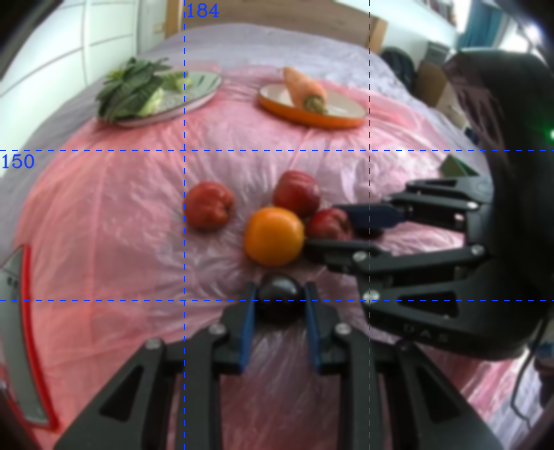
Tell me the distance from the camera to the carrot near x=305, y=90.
about 23.2 centimeters
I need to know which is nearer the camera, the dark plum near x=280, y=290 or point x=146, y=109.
the dark plum near x=280, y=290
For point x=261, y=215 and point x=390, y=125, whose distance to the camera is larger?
point x=390, y=125
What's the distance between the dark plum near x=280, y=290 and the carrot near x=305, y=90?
about 25.4 centimeters
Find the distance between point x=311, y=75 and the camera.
about 42.5 centimeters
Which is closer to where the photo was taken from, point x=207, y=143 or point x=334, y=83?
point x=207, y=143
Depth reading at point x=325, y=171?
about 17.4 centimeters
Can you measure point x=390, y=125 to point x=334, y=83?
about 14.4 centimeters
